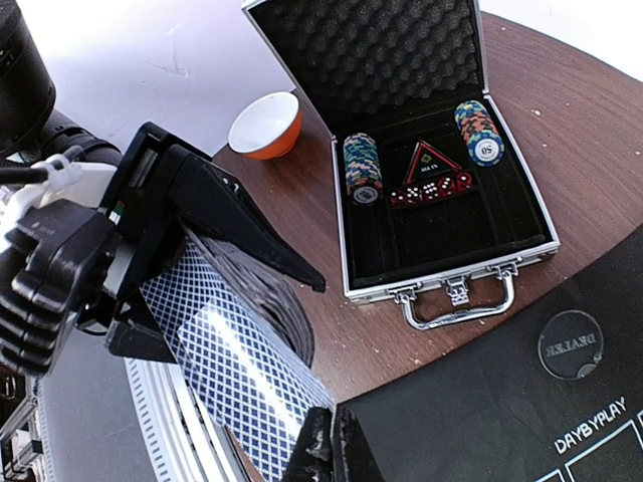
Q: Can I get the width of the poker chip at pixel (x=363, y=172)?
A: ~3.6cm
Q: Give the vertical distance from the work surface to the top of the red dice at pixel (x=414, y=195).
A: ~2.1cm
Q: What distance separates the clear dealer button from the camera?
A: ~23.1cm
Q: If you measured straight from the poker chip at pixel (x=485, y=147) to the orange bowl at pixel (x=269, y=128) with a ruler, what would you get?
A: ~31.3cm
